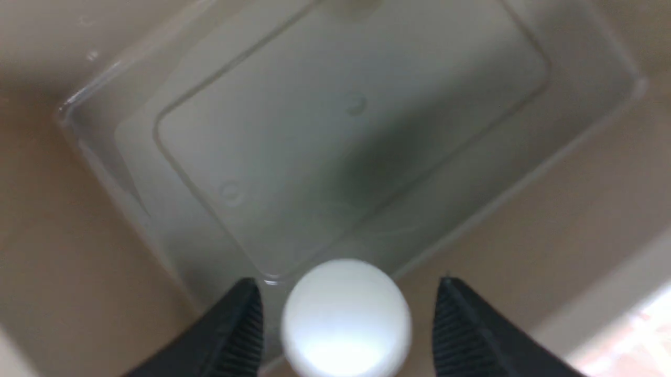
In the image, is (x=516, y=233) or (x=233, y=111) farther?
(x=233, y=111)

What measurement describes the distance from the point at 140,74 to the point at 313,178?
0.330 ft

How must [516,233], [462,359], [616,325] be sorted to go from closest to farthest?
[462,359]
[616,325]
[516,233]

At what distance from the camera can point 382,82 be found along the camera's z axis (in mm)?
240

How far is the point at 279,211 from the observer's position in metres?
0.237

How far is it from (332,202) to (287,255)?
3.5cm

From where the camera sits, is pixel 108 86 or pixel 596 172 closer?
pixel 596 172

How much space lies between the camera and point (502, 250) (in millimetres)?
202

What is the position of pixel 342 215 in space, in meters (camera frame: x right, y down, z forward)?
(0.002, 0.011, 0.238)

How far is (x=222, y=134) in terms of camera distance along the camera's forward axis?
0.779 feet

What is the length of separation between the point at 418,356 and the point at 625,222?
0.291 ft

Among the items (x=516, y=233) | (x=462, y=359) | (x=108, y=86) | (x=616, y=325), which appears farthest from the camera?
(x=108, y=86)

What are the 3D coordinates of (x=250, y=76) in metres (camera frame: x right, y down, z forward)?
(-0.044, -0.059, 0.238)

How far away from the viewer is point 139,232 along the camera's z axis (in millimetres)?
234

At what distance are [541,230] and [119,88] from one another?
0.209 meters

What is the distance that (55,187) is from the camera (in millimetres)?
207

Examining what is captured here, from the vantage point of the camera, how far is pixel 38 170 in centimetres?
20.3

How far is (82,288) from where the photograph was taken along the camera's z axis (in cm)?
18.2

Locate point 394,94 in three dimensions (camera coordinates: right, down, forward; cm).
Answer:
(2.9, -5.1, 24.0)

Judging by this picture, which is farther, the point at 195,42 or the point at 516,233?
the point at 195,42

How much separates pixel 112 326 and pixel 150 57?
131mm

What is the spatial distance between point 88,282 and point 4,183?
4.9 centimetres

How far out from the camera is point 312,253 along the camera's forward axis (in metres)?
0.238
